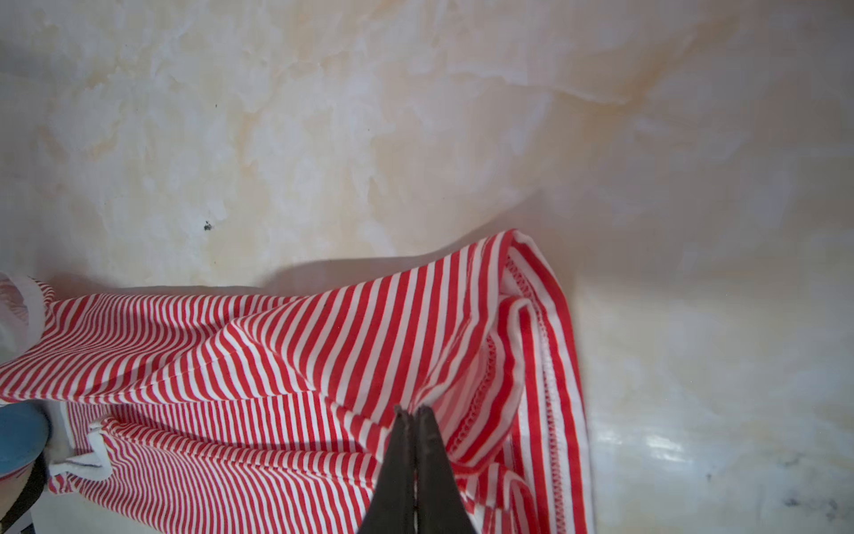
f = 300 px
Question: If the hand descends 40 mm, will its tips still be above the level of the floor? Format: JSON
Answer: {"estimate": true}

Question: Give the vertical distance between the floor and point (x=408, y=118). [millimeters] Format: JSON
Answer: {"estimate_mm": 0}

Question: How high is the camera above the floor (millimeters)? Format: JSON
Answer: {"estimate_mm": 141}

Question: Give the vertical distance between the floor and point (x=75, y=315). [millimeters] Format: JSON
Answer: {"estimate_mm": 18}

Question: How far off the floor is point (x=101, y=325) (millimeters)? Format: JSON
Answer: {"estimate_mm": 16}

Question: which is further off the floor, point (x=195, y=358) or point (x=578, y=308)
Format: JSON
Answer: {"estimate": "point (x=195, y=358)"}

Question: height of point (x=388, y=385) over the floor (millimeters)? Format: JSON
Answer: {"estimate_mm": 24}

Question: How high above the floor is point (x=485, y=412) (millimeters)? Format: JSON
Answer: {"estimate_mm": 19}

